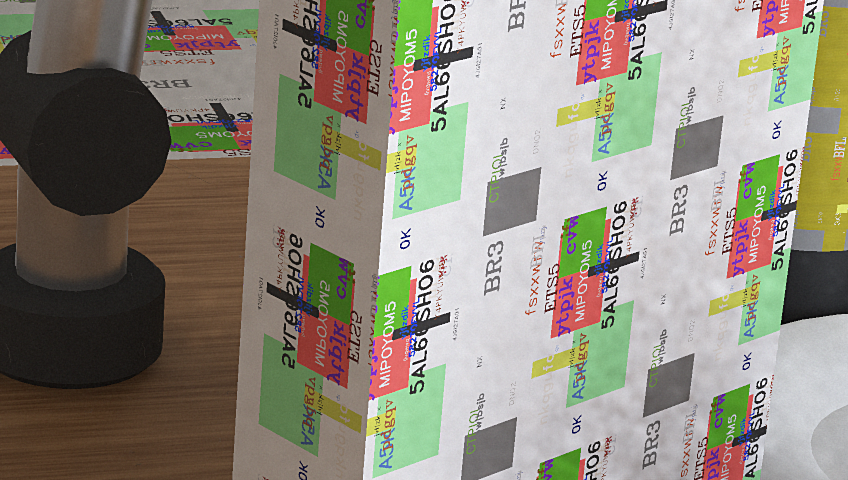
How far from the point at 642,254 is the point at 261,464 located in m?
0.138

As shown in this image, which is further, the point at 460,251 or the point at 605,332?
the point at 605,332

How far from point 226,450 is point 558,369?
18.1 centimetres

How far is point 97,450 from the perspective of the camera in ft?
3.443

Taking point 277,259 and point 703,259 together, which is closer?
point 277,259

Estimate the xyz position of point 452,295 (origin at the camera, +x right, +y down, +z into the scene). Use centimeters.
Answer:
(0.8, 1.6, 87.2)

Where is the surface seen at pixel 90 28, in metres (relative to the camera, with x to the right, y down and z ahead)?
(-0.119, -0.076, 1.054)

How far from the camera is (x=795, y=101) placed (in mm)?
961

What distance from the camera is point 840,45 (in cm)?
113.6

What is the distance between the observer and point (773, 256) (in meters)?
0.981

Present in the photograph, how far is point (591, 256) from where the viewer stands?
0.913 m

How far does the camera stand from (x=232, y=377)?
111.4 cm

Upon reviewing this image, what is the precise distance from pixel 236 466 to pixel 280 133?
11.5 centimetres

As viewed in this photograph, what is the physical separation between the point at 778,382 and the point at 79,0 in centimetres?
30.1

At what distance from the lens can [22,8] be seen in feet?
13.221

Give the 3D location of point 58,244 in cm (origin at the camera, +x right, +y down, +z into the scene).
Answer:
(-13.5, 0.2, 108.4)

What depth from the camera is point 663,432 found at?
0.970 meters

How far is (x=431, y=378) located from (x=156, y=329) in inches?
9.89

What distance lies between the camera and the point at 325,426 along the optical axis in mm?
879

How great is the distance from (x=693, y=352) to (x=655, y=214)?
62 millimetres
